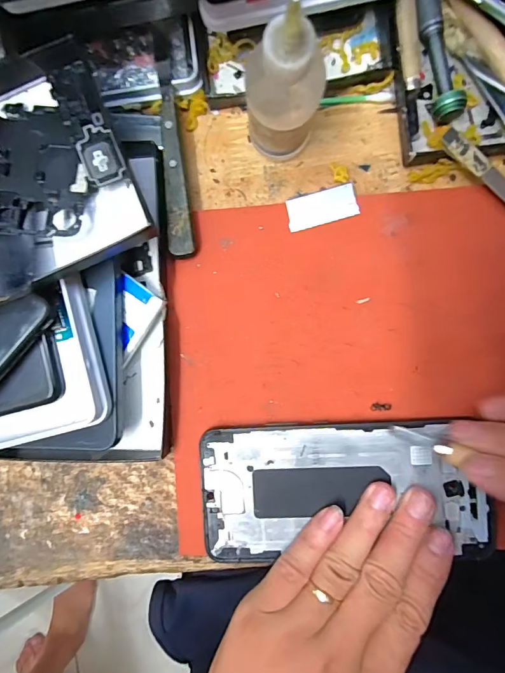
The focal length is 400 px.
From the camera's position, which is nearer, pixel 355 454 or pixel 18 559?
pixel 355 454

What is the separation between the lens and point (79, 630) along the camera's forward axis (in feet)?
3.092

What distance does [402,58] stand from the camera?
214 millimetres

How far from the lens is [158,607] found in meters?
0.393

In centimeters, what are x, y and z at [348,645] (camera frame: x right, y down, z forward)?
(4.7, 15.2, 19.5)

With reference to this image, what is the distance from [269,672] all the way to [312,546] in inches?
2.37

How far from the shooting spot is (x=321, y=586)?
20.5 cm

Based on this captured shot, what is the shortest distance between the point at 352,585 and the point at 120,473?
146mm

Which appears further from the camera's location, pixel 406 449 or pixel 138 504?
pixel 138 504

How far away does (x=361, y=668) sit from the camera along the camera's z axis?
7.53 inches

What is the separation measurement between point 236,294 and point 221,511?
0.126 m

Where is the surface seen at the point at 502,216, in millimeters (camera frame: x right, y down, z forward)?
(136, -65, 215)

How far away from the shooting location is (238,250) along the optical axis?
233 millimetres

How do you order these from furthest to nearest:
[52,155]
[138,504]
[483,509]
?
[138,504]
[483,509]
[52,155]

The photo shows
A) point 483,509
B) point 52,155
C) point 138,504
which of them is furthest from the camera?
point 138,504

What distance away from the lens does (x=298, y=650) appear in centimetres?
19.6

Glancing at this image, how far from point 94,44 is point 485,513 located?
33.9 cm

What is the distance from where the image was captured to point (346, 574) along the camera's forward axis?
0.204m

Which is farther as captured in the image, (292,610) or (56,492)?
(56,492)

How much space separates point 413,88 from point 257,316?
151 mm

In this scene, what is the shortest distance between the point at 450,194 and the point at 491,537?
189mm

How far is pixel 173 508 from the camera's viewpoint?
0.241 m

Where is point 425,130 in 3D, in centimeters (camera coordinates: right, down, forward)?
(9.8, -11.7, 22.4)
